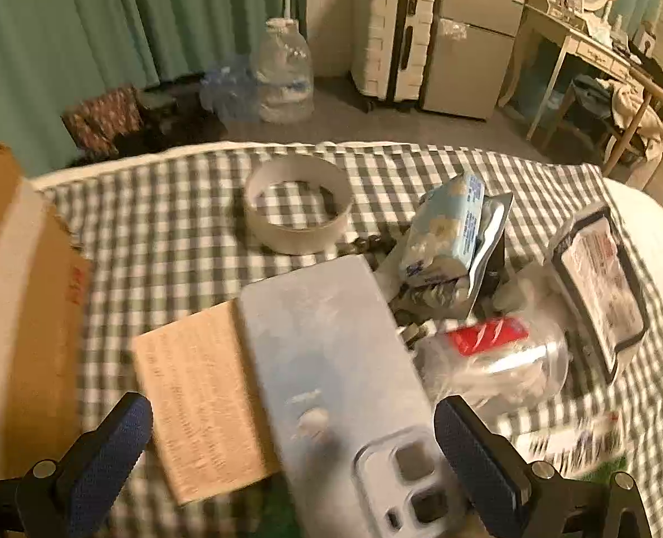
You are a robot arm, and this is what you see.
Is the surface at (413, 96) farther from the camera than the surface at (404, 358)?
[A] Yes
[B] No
[A]
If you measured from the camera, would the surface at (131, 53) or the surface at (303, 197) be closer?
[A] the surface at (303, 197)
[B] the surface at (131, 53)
[A]
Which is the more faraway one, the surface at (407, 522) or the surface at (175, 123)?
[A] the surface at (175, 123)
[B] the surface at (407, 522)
[A]
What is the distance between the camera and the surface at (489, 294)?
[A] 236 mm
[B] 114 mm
[A]
